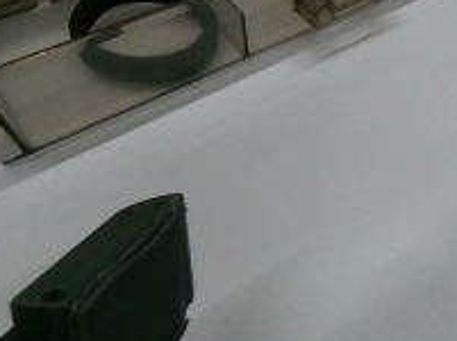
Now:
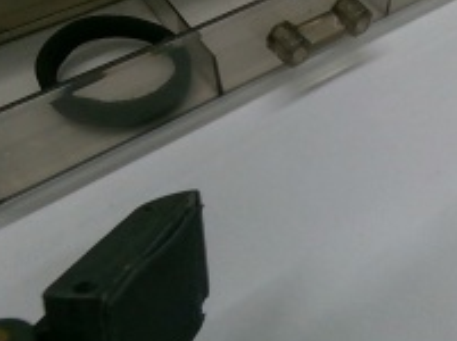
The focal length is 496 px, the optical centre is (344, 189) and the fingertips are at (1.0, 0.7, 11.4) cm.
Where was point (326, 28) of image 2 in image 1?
out of view
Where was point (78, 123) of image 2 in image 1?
[110, 76]
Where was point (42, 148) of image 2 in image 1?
[75, 99]
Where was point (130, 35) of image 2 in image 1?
[158, 0]
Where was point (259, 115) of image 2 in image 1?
[283, 77]
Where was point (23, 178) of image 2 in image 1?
[58, 127]
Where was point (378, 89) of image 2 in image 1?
[398, 55]
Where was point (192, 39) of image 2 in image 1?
out of view
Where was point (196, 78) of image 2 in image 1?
[223, 39]
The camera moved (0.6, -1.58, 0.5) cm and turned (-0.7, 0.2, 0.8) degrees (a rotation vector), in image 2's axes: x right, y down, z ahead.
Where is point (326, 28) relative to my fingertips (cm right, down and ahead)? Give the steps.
In image 1: out of view, so can't triangulate
Depth by eye ≈ 16.1 cm
Right of the camera = (x - centre x) · depth / focal length = (326 - 344) · 16.1 / 496 = -0.6 cm
Down from the camera = (y - centre y) · depth / focal length = (28 - 189) · 16.1 / 496 = -5.2 cm
Offset = (right, down, depth) - fingertips = (-0.6, -5.2, 16.1) - (1.0, 0.7, 11.4) = (-1.6, -5.9, 4.7) cm
Between the fingers? no
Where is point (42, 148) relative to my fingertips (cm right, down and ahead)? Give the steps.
In image 1: (75, 99)
Lens distortion: small
Without the rotation = (75, 99) rotated by (0.7, -0.2, -0.8) degrees = (71, 96)
Shift in y = 96 - 148 = -52 px
Pixels from centre = 96 - 189 = -93 px
Depth = (focal length · move down - pixels from centre · move ahead) / shift = (496 · (-1.58) - (-93) · 0.5) / (-52) = (-783.68 - (-46.5)) / (-52) = -737.18 / (-52) = 14.2 cm
Right of the camera = (x - centre x) · depth / focal length = (42 - 344) · 14.2 / 496 = -8.6 cm
Down from the camera = (y - centre y) · depth / focal length = (148 - 189) · 14.2 / 496 = -1.2 cm
Offset = (right, down, depth) - fingertips = (-8.6, -1.2, 14.2) - (1.0, 0.7, 11.4) = (-9.6, -1.9, 2.8) cm
Between the fingers? no
